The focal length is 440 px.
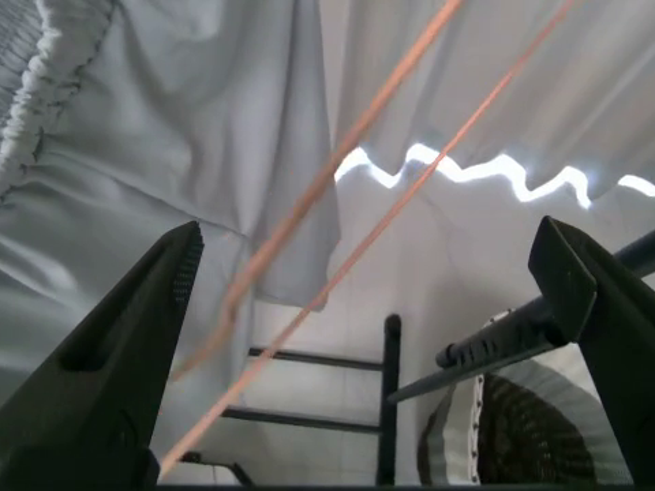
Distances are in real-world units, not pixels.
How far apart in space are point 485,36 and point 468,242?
562 millimetres

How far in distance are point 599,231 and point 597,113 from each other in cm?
41.6

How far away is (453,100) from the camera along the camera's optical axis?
1071 mm

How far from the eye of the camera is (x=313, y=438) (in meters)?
1.01

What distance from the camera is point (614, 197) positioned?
1.35m

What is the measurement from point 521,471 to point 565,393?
0.821 ft

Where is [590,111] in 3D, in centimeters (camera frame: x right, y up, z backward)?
(63.2, 32.3, -104.1)

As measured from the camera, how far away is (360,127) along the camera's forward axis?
1127 millimetres

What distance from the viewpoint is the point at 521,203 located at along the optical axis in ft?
4.30

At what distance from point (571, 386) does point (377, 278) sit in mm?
522

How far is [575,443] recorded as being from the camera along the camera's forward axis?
0.90 m

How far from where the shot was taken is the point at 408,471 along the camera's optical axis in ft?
3.26

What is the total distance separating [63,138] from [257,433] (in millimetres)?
934

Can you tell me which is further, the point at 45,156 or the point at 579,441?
the point at 579,441

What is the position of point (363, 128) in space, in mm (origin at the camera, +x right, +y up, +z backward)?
(95, 302, -1141)

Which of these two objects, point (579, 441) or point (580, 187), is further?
point (580, 187)

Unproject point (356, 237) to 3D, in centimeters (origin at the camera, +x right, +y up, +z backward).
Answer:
(8.3, 2.2, -121.8)

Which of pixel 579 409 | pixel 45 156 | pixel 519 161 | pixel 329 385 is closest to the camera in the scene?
pixel 45 156

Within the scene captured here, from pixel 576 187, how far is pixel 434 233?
495 mm

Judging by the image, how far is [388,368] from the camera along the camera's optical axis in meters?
1.08

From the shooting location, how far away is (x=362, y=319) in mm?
1134

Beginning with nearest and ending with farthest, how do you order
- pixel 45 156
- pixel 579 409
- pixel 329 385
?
pixel 45 156
pixel 579 409
pixel 329 385

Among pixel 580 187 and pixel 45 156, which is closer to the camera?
pixel 45 156
